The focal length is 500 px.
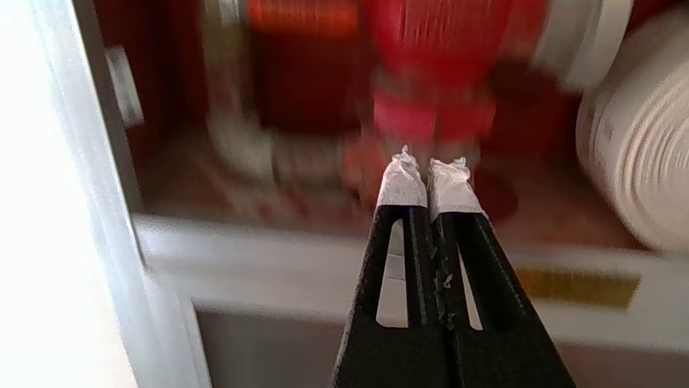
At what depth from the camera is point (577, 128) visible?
0.403 m

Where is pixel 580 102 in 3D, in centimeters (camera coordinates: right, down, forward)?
(21.1, -8.2, 43.1)

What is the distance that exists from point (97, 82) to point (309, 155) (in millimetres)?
156

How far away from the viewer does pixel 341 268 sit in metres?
0.360

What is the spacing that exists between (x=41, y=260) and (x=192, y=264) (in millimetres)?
465

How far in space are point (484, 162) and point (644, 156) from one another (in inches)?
6.63

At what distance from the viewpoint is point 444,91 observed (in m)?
0.330

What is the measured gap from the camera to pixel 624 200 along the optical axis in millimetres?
332

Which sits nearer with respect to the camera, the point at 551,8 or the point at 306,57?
the point at 551,8

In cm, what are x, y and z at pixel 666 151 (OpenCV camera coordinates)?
(21.1, -2.8, 31.1)

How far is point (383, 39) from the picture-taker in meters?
0.319

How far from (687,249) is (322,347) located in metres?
0.287

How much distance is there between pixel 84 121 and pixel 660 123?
0.362 m

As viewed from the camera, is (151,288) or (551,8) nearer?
(551,8)

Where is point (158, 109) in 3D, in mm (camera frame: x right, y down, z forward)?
(-160, -73, 448)

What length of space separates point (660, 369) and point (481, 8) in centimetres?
31.1

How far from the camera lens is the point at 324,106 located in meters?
0.454

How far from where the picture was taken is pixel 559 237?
14.48 inches

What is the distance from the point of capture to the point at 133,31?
0.388 metres

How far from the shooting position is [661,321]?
0.345 meters

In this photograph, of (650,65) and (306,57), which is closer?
(650,65)
